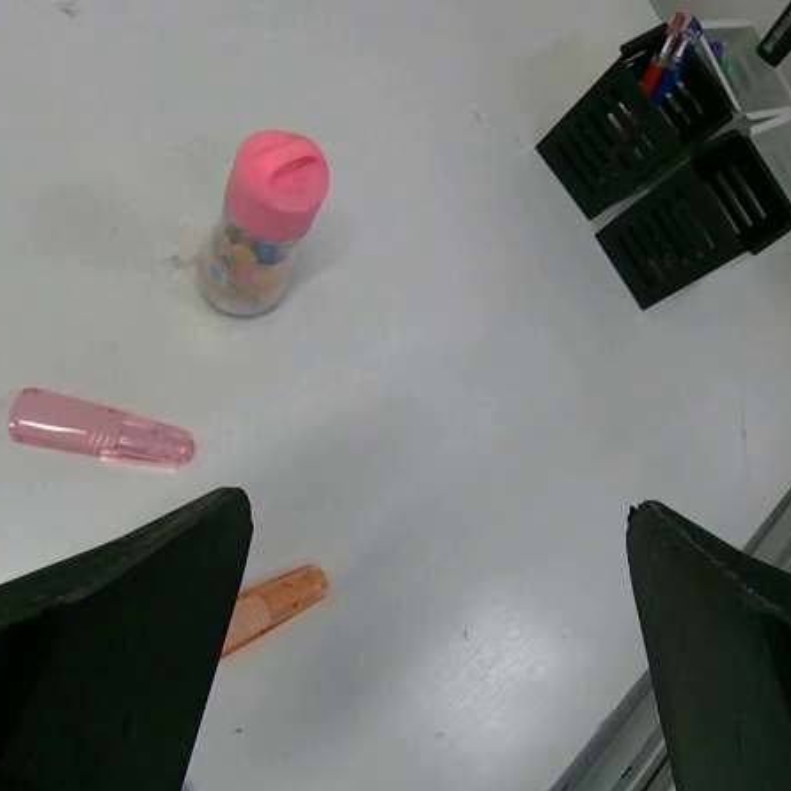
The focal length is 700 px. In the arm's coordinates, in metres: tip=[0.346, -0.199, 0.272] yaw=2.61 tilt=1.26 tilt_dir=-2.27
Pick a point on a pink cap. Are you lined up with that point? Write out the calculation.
Pink cap: pixel (279, 176)
Where the gripper would land if lowered vertically: (228, 606)
Gap right in the image ≈ -0.021 m (measured parallel to the ground, though from here the point appears right of the landing spot)
Gap up in the image ≈ 0.170 m
Image right, in the arm's axes = (cos(yaw), sin(yaw)) = (cos(2.61), sin(2.61)) = (-0.862, 0.507)
Image up, in the arm's axes = (-sin(yaw), cos(yaw)) = (-0.507, -0.862)
Move = gap right × image right + gap up × image up = -0.021 × (-0.862, 0.507) + 0.170 × (-0.507, -0.862) = (-0.068, -0.157) m
Target = tip + move = (0.346, -0.199) + (-0.068, -0.157) = (0.278, -0.356) m
Length of the move = √((-0.068)² + (-0.157)²) = 0.171 m
Lined up (within 0.02 m)? 0.171 ≥ 0.02, so no
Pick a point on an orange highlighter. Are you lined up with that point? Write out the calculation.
Orange highlighter: pixel (268, 603)
Where the gripper would land if lowered vertically: (228, 606)
Gap right in the image ≈ 0.019 m
Gap up in the image ≈ 0.001 m
Image right, in the arm's axes = (cos(yaw), sin(yaw)) = (cos(2.61), sin(2.61)) = (-0.862, 0.507)
Image up, in the arm's axes = (-sin(yaw), cos(yaw)) = (-0.507, -0.862)
Move = gap right × image right + gap up × image up = 0.019 × (-0.862, 0.507) + 0.001 × (-0.507, -0.862) = (-0.017, 0.009) m
Target = tip + move = (0.346, -0.199) + (-0.017, 0.009) = (0.329, -0.190) m
Length of the move = √((-0.017)² + 0.009²) = 0.019 m
Lined up (within 0.02 m)? 0.019 < 0.02, so yes
